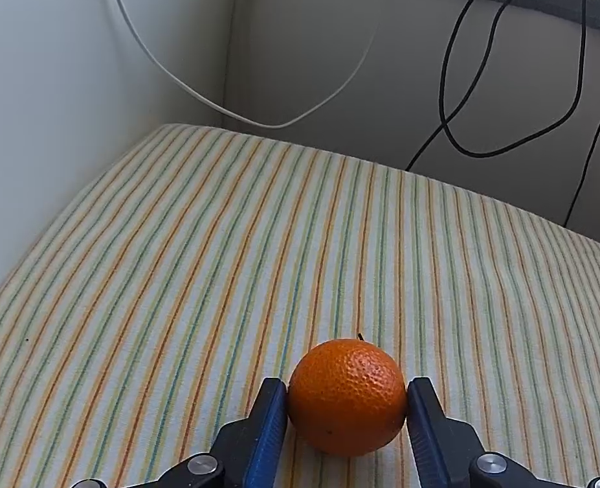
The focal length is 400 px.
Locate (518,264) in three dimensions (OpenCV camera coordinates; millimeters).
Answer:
(124, 9, 203)

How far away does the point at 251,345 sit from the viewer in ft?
0.480

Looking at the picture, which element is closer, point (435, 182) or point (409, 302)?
point (409, 302)

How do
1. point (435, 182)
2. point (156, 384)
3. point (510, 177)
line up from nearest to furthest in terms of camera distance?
point (156, 384) < point (435, 182) < point (510, 177)

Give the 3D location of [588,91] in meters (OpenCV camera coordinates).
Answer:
(0.274, -0.161, 0.295)

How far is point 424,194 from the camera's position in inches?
9.41

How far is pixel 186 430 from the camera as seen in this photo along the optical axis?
118 mm

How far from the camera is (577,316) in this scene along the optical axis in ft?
0.584

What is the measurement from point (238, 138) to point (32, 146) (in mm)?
135

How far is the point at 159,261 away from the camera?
17.0 centimetres

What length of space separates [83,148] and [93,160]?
0.013m

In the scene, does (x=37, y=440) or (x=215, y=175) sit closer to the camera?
(x=37, y=440)

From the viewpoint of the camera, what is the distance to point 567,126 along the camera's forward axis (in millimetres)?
326

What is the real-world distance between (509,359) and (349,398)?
3.80 inches

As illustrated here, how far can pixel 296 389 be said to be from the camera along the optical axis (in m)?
0.111

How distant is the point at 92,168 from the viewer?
0.690 ft

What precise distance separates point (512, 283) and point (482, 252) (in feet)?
0.084

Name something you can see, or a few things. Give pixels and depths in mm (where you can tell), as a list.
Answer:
- striped cloth (225, 258): 177 mm
- white cable (153, 58)
- mandarin (346, 405): 102 mm
